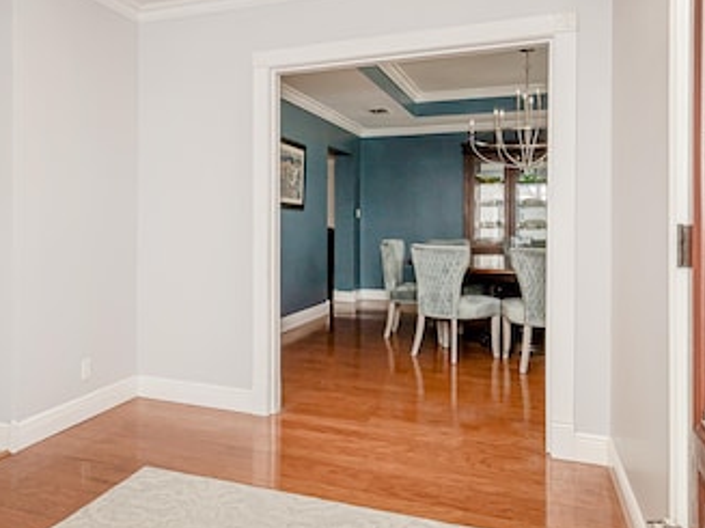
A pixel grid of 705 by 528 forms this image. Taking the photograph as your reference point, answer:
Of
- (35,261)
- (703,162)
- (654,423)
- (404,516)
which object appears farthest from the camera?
(35,261)

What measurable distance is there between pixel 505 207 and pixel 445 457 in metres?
6.50

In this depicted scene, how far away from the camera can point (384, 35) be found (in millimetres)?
3716

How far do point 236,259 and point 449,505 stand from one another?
185 cm

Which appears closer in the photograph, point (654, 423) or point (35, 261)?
point (654, 423)

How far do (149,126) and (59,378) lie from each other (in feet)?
5.44

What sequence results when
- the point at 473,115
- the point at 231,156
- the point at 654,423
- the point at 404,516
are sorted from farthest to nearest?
the point at 473,115
the point at 231,156
the point at 404,516
the point at 654,423

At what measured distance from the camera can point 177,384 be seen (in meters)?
4.14

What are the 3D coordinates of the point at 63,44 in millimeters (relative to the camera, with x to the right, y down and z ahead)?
(-1518, -1165, 3355)

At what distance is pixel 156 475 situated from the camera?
2921mm

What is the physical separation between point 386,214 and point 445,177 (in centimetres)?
92

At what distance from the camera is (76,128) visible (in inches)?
137

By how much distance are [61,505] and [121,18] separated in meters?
2.80

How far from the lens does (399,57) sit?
3.75m

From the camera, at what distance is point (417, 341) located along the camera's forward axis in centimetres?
595

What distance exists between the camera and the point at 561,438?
140 inches

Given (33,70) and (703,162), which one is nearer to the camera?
(703,162)

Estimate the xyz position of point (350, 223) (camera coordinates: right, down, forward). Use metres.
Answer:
(-0.08, -0.57, 9.60)

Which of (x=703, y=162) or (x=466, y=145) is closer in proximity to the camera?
(x=703, y=162)

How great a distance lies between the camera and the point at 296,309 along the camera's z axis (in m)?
7.39

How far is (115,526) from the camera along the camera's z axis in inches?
94.3

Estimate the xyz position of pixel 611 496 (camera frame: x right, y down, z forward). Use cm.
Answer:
(102, 95, 309)

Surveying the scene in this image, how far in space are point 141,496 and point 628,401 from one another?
6.31 feet
